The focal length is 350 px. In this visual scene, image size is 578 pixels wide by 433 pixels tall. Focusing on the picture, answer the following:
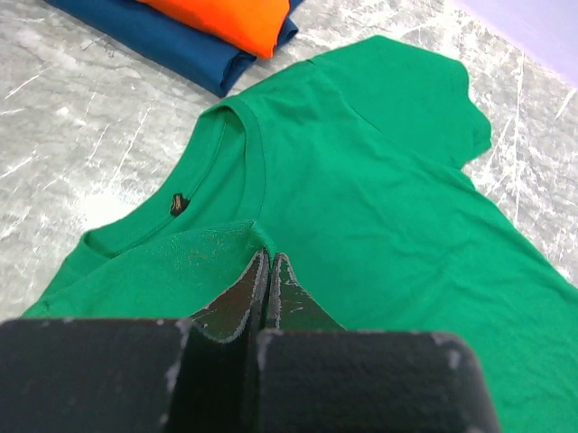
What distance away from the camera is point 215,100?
31.8 cm

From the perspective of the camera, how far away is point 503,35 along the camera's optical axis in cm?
44.5

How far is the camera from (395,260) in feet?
1.11

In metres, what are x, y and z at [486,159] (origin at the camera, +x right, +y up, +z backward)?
(0.227, 0.068, -0.400)

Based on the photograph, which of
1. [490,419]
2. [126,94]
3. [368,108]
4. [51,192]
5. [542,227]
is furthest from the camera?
[542,227]

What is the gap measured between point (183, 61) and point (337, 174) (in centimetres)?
16.5

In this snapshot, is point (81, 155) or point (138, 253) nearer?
point (138, 253)

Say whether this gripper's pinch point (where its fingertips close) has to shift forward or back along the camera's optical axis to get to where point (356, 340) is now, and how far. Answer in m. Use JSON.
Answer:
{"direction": "back", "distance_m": 0.117}

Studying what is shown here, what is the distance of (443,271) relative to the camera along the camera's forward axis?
35.1 centimetres

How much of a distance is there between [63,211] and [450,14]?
18.46 inches

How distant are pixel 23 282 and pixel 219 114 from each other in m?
0.20

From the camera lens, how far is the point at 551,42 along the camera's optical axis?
17.11 inches

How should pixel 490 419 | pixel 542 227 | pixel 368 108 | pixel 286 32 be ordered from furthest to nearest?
pixel 542 227, pixel 368 108, pixel 286 32, pixel 490 419

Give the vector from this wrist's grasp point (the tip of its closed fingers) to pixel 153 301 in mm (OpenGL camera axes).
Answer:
(-84, -38, -86)

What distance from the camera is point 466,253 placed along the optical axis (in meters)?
0.36

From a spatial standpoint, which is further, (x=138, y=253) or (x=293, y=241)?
(x=293, y=241)

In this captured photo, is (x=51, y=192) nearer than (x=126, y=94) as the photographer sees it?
Yes

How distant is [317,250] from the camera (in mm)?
318

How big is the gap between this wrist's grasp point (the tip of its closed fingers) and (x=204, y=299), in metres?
0.10

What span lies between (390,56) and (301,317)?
371mm

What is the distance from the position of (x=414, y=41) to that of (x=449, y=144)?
5.02 inches

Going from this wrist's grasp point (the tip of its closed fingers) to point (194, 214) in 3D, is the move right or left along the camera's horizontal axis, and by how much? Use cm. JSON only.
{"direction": "left", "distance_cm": 7.0}

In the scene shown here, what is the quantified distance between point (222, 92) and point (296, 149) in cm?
8.3

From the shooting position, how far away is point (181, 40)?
0.925 feet

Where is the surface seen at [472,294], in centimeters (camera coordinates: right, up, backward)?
(18.9, -7.7, -35.8)

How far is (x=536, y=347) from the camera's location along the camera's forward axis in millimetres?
370

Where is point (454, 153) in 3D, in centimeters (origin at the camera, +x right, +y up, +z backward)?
(18.0, 7.0, -38.0)
